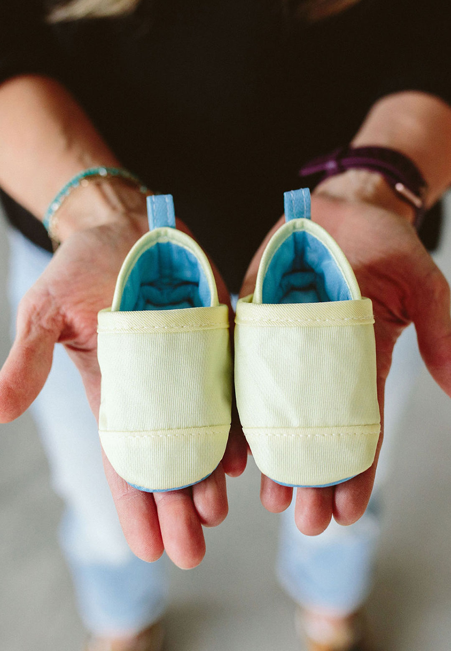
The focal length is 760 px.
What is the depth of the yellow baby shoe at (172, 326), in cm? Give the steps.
Edge pixels: (161, 195), (168, 491)
True size across the view ≈ 11.8 cm
Size in the image = √((168 - 161)² + (491 - 195)²) = 296 px
Depth = focal length × true size / size in the image = 760 × 11.8 / 296 = 30.3 cm
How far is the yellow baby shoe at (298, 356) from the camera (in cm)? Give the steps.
Edge pixels: (292, 190), (313, 487)
True size across the view ≈ 11.8 cm
Size in the image = √((313 - 292)² + (487 - 190)²) = 298 px
Depth = focal length × true size / size in the image = 760 × 11.8 / 298 = 30.1 cm
